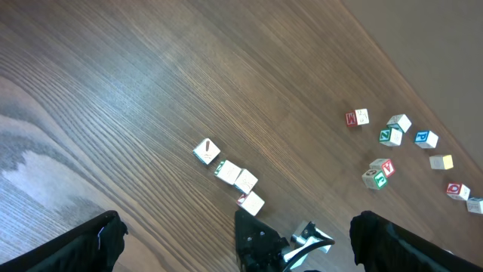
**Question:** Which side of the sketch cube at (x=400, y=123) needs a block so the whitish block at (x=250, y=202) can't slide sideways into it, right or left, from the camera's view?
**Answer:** left

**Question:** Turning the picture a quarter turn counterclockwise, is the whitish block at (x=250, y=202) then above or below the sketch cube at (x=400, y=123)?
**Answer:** below

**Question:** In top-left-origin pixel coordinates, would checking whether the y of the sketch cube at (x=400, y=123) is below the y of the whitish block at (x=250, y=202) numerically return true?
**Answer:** yes

